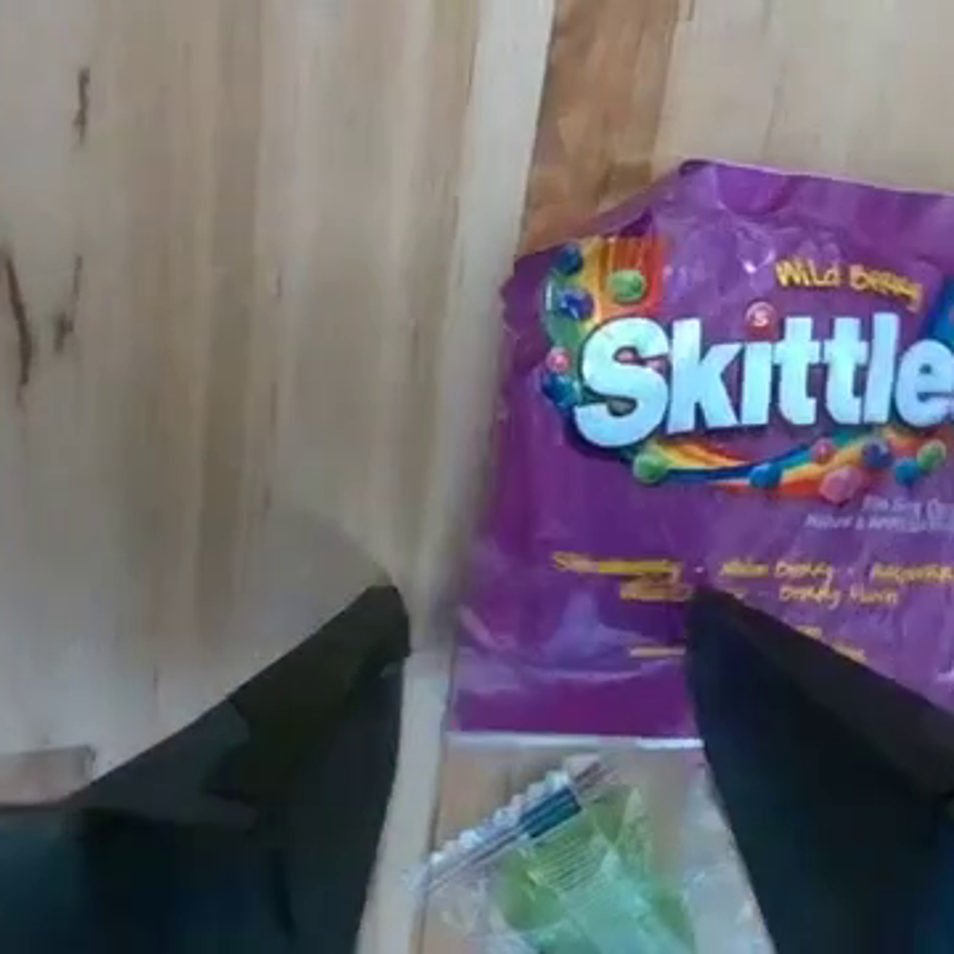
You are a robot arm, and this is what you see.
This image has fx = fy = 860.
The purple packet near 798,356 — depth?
9.7 centimetres
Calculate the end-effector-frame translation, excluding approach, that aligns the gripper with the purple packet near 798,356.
2.6 centimetres to the right; 3.6 centimetres up
